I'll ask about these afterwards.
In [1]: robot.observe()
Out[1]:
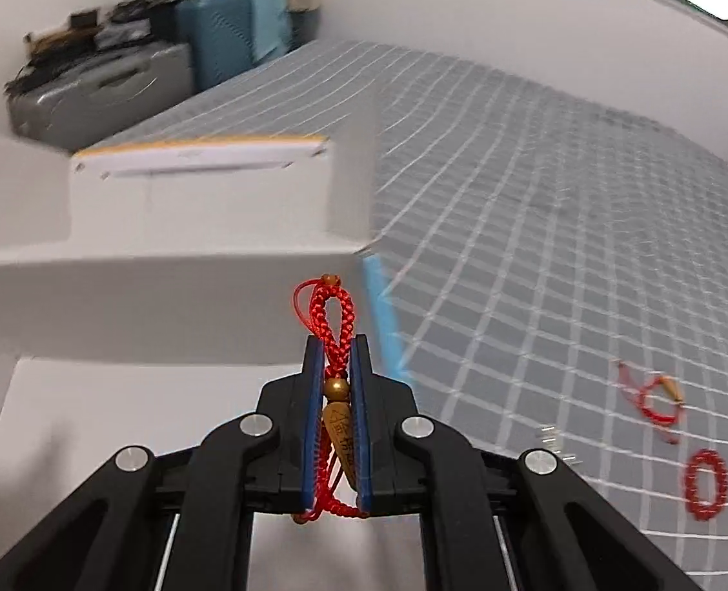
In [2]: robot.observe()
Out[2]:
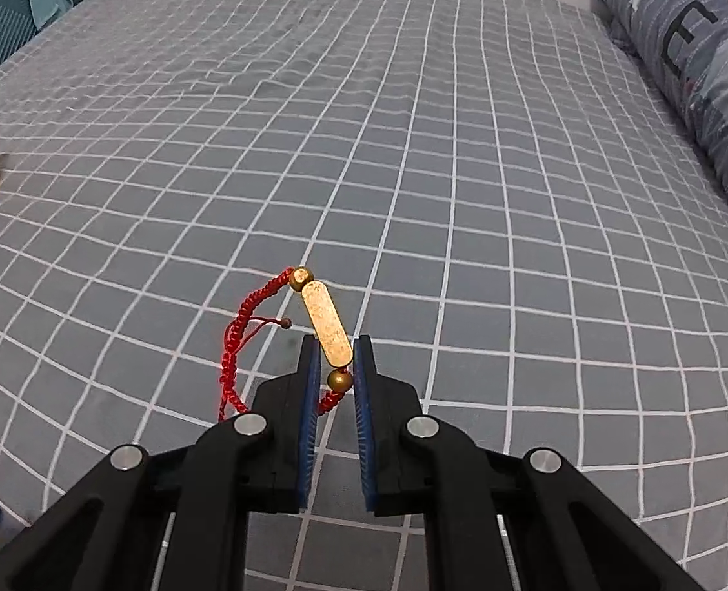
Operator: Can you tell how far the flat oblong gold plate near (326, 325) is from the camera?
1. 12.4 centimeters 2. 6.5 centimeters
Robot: 1
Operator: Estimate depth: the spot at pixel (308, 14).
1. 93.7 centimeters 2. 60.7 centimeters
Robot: 2
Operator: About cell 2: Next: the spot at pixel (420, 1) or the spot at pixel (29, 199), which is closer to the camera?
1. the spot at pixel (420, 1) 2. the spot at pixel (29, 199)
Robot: 2
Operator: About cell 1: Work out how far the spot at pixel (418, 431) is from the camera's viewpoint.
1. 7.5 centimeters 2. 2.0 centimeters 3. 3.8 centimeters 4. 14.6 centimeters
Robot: 1
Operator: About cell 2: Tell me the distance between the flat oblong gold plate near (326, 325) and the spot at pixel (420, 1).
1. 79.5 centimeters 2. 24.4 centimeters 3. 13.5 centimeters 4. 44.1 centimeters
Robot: 1
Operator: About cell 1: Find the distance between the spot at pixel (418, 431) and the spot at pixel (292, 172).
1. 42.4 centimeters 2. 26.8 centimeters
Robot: 1
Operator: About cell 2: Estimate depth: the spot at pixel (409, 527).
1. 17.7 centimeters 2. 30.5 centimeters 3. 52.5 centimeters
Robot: 1
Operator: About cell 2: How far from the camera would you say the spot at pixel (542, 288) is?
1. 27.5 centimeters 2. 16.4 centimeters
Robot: 1
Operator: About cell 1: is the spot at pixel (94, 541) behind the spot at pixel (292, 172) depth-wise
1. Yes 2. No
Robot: 2
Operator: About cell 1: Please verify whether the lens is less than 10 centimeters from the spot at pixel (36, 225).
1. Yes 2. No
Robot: 2
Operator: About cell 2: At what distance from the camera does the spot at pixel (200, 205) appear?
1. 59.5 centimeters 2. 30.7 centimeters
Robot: 2
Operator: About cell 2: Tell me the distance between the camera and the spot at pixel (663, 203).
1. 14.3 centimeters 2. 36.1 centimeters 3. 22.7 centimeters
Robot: 2
